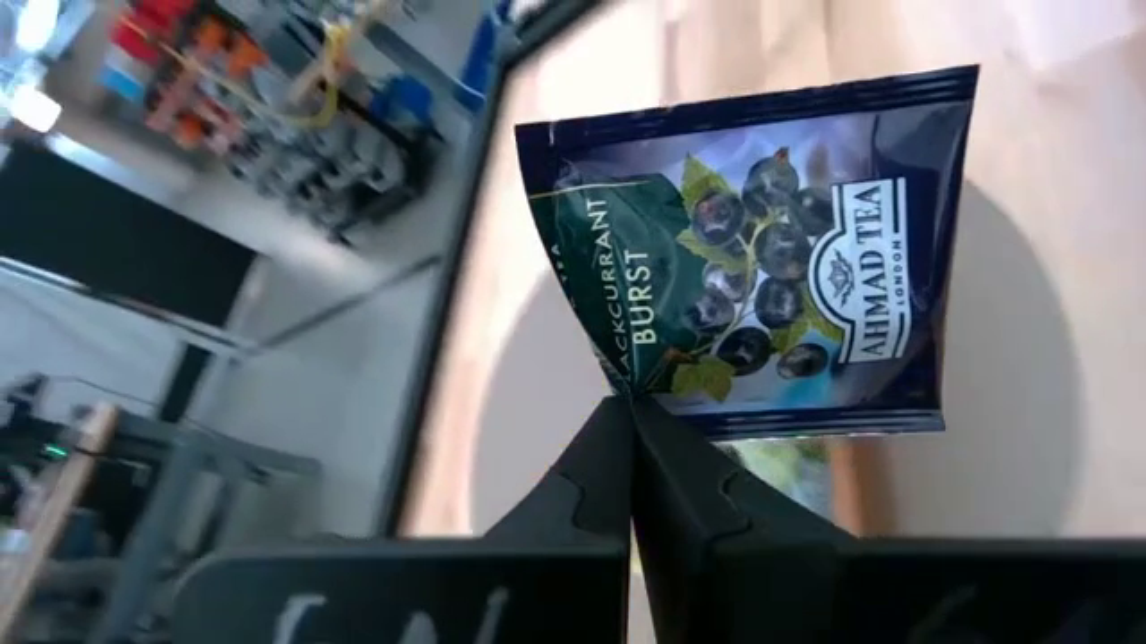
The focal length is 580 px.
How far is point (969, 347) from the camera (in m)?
0.253
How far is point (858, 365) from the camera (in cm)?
10.5
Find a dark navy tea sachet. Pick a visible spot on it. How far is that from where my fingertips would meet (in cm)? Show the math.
Where the fingertips would meet: at (631, 428), depth ≈ 11.0 cm
Dark navy tea sachet: at (745, 215), depth ≈ 9.9 cm
Ahead = object depth - fingertip depth = 9.9 - 11.0 = -1.1 cm
Right of the fingertips ≈ 1.9 cm
Down from the fingertips ≈ -3.8 cm
Total distance = sqrt(ahead^2 + right^2 + down^2) = sqrt((-1.1)^2 + 1.9^2 + (-3.8)^2) = 4.4 cm
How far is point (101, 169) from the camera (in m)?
4.112
